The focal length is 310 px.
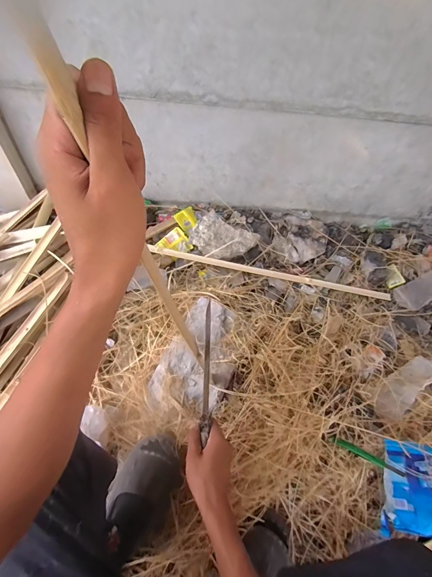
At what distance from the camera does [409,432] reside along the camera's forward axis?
0.86 metres

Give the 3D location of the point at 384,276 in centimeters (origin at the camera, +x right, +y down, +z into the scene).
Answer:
(63.7, -4.7, 117.0)

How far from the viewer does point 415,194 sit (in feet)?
3.90

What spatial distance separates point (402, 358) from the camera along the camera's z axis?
3.178 ft

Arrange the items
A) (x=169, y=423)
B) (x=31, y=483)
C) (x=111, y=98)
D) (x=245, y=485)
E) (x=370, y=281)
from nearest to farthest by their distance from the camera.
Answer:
(x=111, y=98)
(x=31, y=483)
(x=245, y=485)
(x=169, y=423)
(x=370, y=281)

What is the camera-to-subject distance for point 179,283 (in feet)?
3.47

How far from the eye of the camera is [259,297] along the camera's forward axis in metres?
1.01

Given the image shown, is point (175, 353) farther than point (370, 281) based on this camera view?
No

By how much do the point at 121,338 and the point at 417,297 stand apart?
3.511ft

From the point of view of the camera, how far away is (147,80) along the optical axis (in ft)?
2.93

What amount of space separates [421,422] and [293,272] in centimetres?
59.2

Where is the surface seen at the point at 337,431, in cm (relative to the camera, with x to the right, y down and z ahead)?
(30.4, 35.8, 77.4)

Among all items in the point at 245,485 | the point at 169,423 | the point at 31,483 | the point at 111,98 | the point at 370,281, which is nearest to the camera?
the point at 111,98

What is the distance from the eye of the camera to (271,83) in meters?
0.89

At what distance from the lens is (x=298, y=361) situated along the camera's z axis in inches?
33.18

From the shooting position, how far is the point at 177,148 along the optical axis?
1.06 m

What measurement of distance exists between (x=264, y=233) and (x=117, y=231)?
1.05m

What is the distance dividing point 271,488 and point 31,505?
0.59 meters

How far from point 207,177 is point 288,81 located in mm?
395

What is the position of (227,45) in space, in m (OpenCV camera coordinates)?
(0.030, -0.641, 0.818)

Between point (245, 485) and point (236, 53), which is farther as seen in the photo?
point (236, 53)

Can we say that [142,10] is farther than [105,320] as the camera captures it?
Yes

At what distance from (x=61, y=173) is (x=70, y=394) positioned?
0.18m
